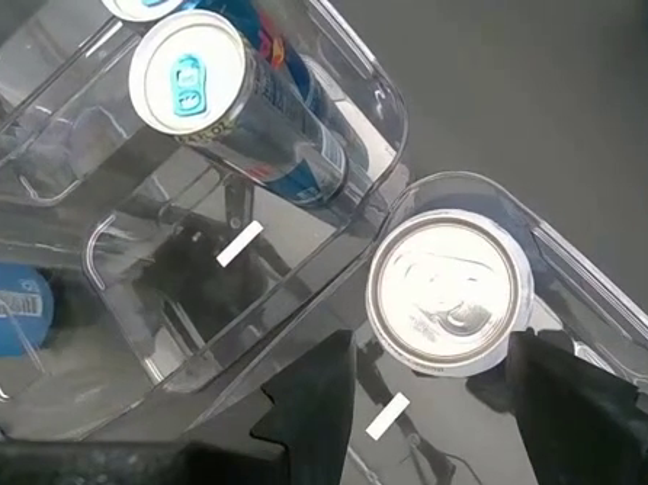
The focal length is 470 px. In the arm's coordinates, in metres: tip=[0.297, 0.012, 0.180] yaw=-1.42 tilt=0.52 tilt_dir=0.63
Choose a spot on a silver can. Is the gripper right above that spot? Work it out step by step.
Silver can: at (446, 292)
Going straight down, the gripper lands at: (461, 333)
Error right in the picture ≈ -0.005 m
Error up in the picture ≈ 0.015 m
Picture right, in the arm's axes = (cos(yaw), sin(yaw)) = (cos(-1.42), sin(-1.42)) = (0.150, -0.989)
Picture up, in the arm's axes = (-sin(yaw), cos(yaw)) = (0.989, 0.150)
Move = error right · picture right + error up · picture up = -0.005 · (0.150, -0.989) + 0.015 · (0.989, 0.150) = (0.014, 0.007) m
New position = tip + move = (0.297, 0.012) + (0.014, 0.007) = (0.311, 0.019) m
Length of the move = √(0.014² + 0.007²) = 0.016 m
Lined up (within 0.02 m)? 0.016 < 0.02, so yes
